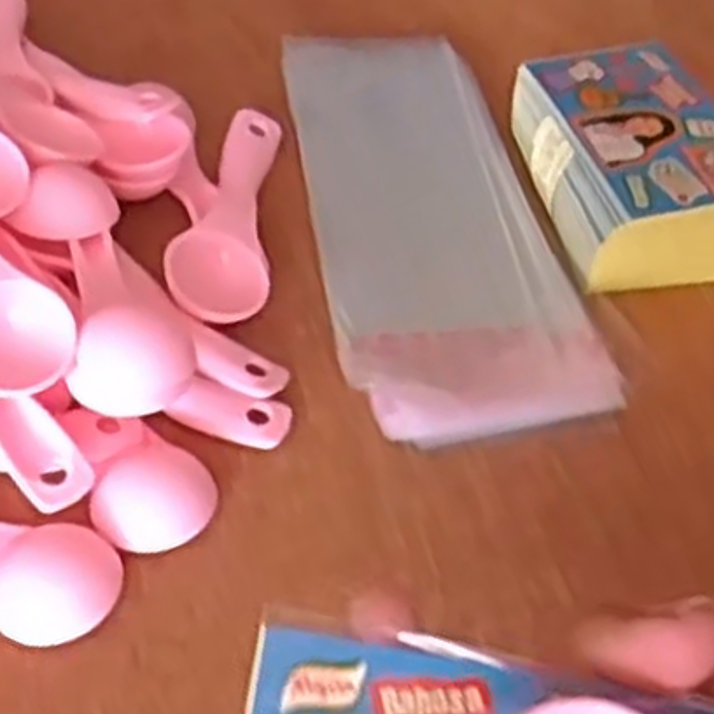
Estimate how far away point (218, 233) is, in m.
0.441
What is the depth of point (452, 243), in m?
0.458
